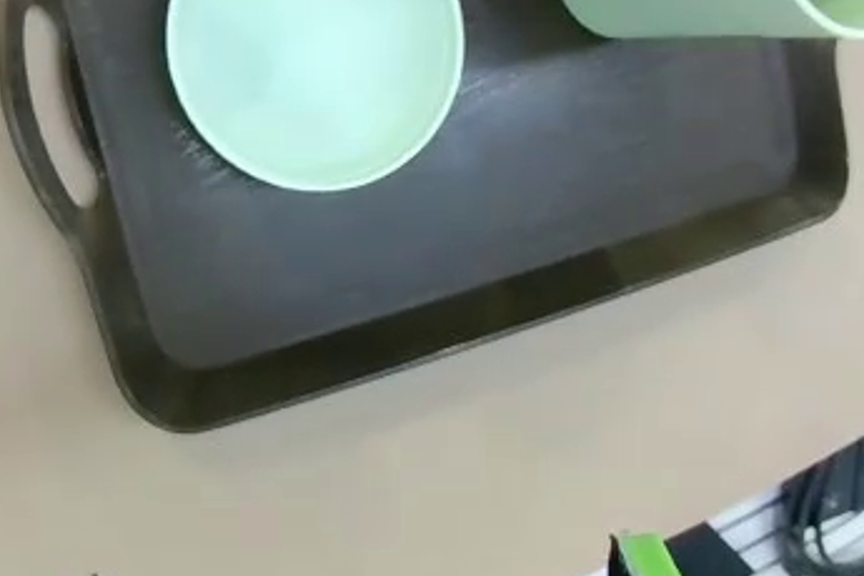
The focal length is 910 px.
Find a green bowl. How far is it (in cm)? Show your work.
Position in the image: (311, 28)
Edges: (166, 40), (462, 40)
Size in pixels = 462 - 166 = 296 px
Actual size: about 11.8 cm
Depth = focal length * actual size / size in pixels = 910 * 11.8 / 296 = 36.3 cm
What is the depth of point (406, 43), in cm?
36.9
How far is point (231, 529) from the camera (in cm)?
40.9
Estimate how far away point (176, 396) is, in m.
0.382
